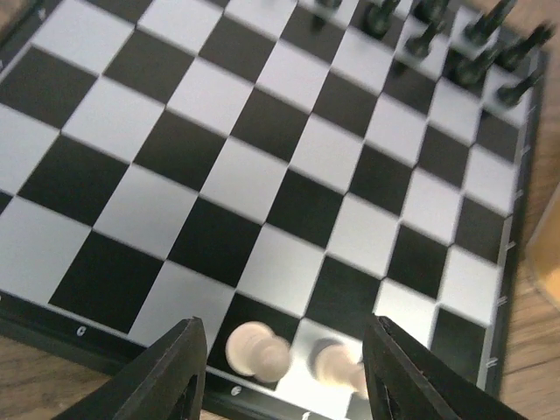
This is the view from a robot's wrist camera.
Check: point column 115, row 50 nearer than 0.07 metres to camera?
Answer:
no
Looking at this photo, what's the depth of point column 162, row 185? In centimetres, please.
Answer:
14.8 centimetres
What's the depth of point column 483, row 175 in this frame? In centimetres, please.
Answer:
19.5 centimetres
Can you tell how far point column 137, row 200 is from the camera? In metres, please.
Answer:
0.144 metres
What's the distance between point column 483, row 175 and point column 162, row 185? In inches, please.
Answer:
6.9 inches
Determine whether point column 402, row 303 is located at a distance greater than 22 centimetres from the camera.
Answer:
no
